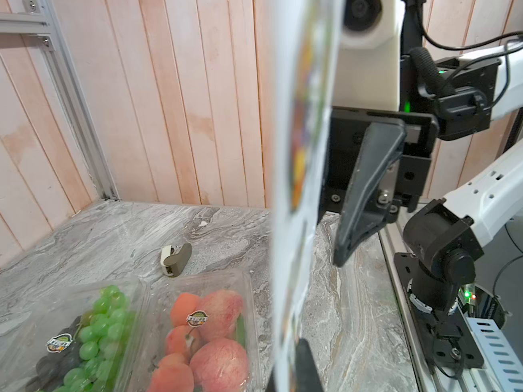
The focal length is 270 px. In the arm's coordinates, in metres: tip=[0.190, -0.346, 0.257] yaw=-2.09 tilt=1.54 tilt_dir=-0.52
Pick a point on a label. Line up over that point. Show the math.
Label: pixel (195, 320)
Going straight down, the gripper lands: below the picture
Gap right in the picture ≈ -0.122 m
Gap up in the picture ≈ 0.151 m
Picture right, in the arm's axes = (cos(yaw), sin(yaw)) = (cos(-2.09), sin(-2.09)) = (-0.496, -0.868)
Picture up, in the arm's axes = (-sin(yaw), cos(yaw)) = (0.868, -0.496)
Move = gap right × picture right + gap up × picture up = -0.122 × (-0.496, -0.868) + 0.151 × (0.868, -0.496) = (0.192, 0.031) m
Target = tip + move = (0.190, -0.346) + (0.192, 0.031) = (0.382, -0.315) m
Length of the move = √(0.192² + 0.031²) = 0.194 m
Lined up already (within 0.02 m)? 0.194 ≥ 0.02, so no
